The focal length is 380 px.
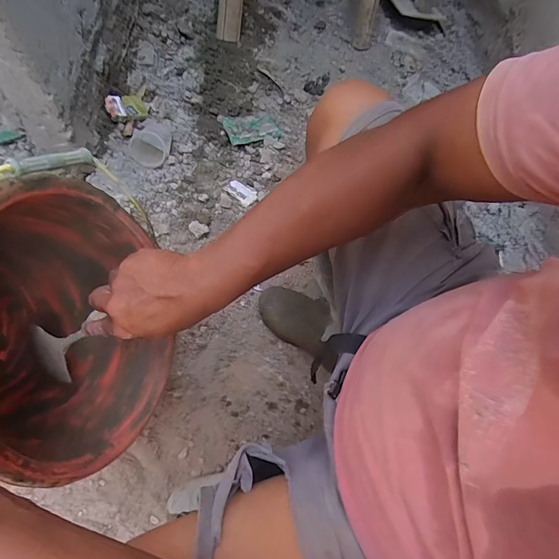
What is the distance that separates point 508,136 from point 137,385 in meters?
0.477

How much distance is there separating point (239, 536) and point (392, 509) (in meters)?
0.124

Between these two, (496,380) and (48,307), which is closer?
(496,380)

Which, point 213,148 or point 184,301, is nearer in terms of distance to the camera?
point 184,301

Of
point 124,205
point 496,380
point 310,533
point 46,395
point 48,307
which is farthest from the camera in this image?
point 124,205

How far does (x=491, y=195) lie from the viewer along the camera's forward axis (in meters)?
0.296

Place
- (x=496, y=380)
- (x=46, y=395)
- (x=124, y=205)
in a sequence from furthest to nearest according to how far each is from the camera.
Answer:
(x=124, y=205) > (x=46, y=395) > (x=496, y=380)

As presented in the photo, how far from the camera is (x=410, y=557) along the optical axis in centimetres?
27.1

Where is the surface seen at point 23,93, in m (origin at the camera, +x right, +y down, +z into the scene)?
(-0.517, -0.375, 0.769)

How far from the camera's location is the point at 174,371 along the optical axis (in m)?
0.719

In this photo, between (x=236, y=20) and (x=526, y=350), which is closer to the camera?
(x=526, y=350)

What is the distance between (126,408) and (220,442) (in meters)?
0.241

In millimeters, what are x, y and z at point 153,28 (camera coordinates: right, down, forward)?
(-444, -886, 1346)

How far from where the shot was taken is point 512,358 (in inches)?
10.01

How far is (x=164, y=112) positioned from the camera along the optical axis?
1.116 metres

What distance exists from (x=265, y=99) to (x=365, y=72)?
1.177 ft

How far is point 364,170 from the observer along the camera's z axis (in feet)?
1.036

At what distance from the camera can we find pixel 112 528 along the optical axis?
1.993ft

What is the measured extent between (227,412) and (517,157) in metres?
0.602

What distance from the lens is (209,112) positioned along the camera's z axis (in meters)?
1.108

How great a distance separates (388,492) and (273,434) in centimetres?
43.0

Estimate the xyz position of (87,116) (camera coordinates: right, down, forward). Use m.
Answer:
(-0.491, -0.416, 0.974)

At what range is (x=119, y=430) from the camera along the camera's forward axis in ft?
1.440
